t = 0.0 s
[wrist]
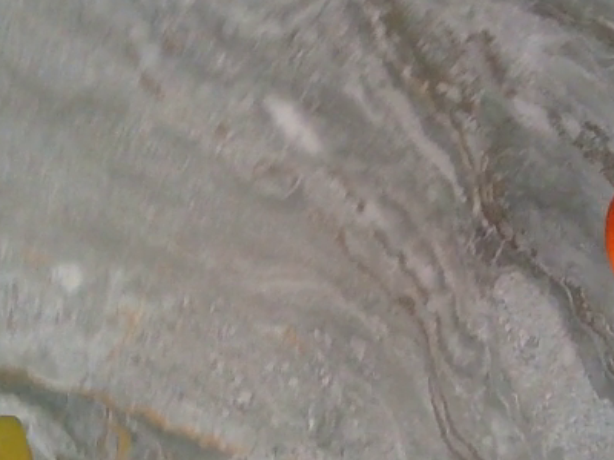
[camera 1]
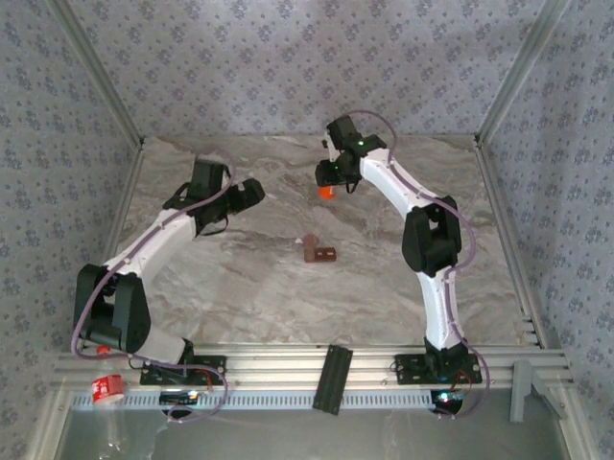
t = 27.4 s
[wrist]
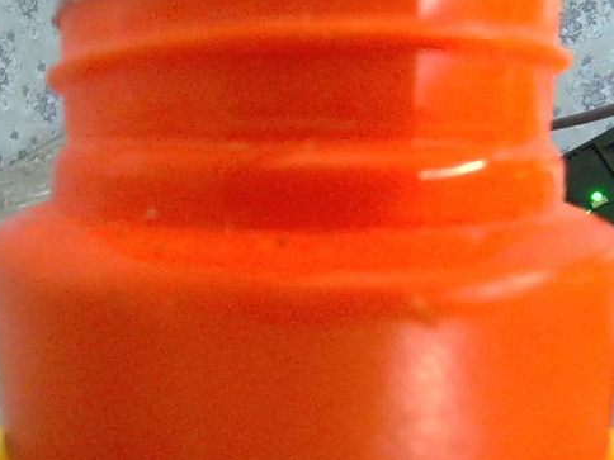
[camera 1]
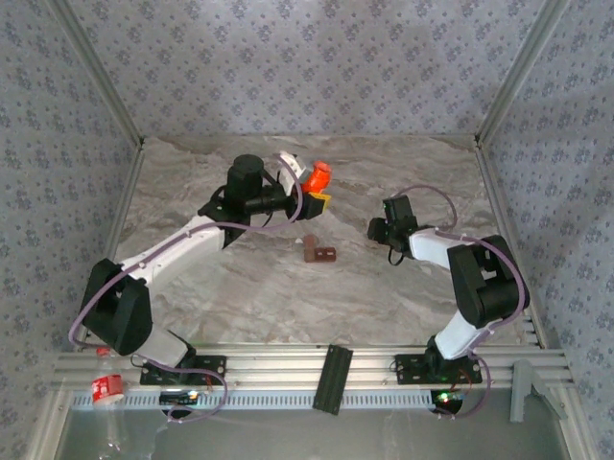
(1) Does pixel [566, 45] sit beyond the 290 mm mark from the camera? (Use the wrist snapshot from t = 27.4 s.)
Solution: Yes
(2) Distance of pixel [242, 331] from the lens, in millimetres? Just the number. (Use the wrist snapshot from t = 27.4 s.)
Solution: 47
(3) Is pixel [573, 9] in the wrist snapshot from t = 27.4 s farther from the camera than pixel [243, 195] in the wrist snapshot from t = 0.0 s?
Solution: Yes
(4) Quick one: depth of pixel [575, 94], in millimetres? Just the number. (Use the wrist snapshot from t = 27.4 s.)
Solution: 580
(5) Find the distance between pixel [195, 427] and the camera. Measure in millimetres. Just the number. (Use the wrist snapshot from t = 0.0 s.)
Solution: 233
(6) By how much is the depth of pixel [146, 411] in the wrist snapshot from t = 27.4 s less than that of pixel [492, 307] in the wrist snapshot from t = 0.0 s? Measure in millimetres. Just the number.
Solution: 261
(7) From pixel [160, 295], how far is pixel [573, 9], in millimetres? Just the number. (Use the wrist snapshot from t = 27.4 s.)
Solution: 623
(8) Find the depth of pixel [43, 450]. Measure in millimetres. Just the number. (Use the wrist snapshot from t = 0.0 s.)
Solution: 208
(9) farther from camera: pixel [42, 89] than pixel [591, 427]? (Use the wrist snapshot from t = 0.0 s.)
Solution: No
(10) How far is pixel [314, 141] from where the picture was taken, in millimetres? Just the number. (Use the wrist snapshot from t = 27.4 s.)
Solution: 53
